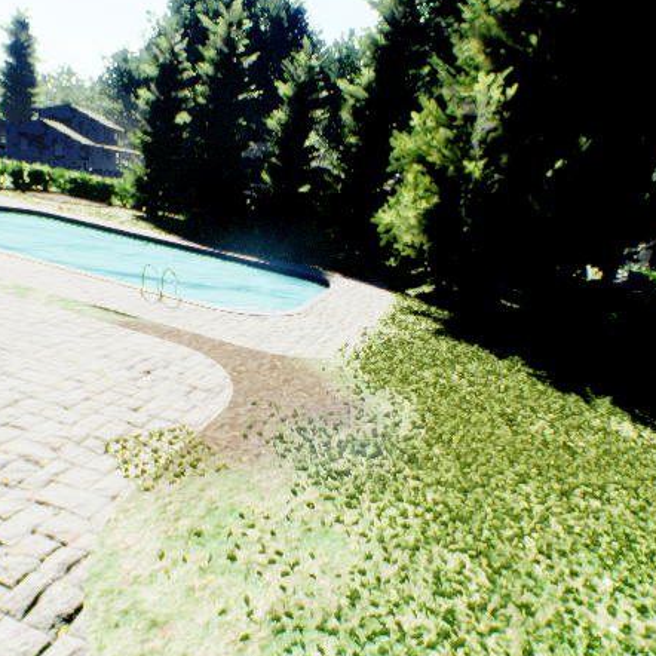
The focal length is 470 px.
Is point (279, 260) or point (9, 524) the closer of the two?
point (9, 524)

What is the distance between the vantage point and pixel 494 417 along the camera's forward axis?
10.6 metres

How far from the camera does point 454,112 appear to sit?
876 inches

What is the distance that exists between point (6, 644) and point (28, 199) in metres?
33.9

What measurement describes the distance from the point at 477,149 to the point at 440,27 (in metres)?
20.1

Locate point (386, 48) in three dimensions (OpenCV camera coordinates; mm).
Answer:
(3172, -15665, 27218)

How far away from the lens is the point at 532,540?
6.72 m

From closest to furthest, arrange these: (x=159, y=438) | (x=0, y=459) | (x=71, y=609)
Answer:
(x=71, y=609), (x=0, y=459), (x=159, y=438)

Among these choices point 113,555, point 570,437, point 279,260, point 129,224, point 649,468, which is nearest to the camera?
point 113,555

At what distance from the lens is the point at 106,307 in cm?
1286

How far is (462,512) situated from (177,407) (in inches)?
192

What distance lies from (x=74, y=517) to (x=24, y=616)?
1.31m

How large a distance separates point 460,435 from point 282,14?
157 ft

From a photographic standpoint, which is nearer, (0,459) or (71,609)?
(71,609)

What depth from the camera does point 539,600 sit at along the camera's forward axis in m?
5.59

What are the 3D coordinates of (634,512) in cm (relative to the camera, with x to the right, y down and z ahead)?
(490, 299, 800)

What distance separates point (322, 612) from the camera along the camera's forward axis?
473 centimetres

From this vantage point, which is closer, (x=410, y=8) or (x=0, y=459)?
(x=0, y=459)

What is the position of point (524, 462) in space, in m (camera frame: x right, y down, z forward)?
(3.51, 2.44, 8.83)

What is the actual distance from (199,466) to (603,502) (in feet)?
21.4

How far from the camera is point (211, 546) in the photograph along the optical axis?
526 centimetres

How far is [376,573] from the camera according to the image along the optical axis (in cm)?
536

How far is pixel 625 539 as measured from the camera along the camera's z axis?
7220mm
